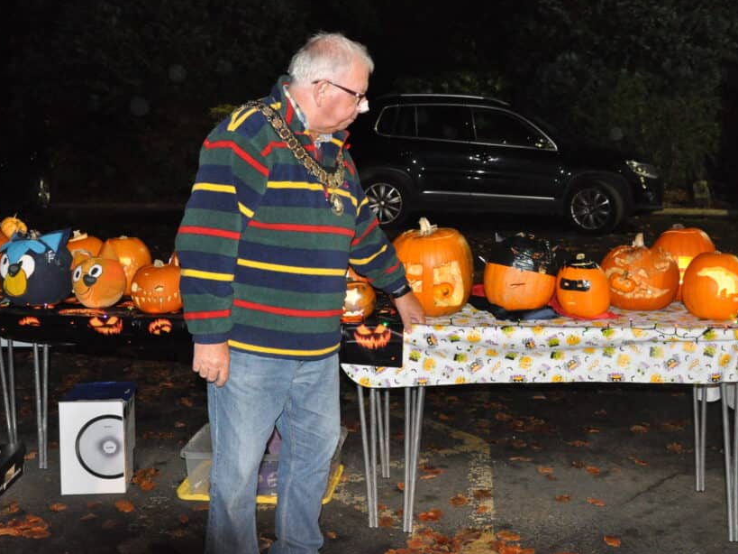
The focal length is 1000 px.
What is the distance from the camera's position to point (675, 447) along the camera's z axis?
5350 mm

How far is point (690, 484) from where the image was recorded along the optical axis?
4.82 m

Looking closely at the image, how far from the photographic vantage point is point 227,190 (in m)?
3.13

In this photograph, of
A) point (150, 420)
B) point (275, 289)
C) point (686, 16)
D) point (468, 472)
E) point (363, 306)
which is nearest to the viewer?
point (275, 289)

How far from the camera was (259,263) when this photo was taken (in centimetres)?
330

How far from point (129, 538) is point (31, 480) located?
0.92 metres

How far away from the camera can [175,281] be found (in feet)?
13.9

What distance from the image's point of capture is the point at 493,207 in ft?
45.1

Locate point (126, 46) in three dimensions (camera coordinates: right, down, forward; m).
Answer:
(-4.91, -4.67, 20.53)

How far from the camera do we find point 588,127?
18519 mm

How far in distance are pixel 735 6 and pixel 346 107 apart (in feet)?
57.7

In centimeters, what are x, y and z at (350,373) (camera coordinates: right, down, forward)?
(-7, 39, 407)

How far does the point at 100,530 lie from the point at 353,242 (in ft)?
5.67

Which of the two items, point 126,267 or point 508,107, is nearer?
point 126,267

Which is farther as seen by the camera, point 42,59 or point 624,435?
point 42,59

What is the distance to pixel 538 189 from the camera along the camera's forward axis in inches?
537

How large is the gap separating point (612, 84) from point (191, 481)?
15357mm

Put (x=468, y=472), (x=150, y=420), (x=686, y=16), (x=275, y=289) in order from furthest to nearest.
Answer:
(x=686, y=16), (x=150, y=420), (x=468, y=472), (x=275, y=289)

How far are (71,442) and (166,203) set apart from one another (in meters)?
15.7

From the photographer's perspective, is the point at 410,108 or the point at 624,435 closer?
the point at 624,435

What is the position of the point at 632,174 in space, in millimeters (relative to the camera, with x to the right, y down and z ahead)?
(3634, -1413, 13745)

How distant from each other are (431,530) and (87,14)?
18.4 m

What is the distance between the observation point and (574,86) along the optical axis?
18477 mm
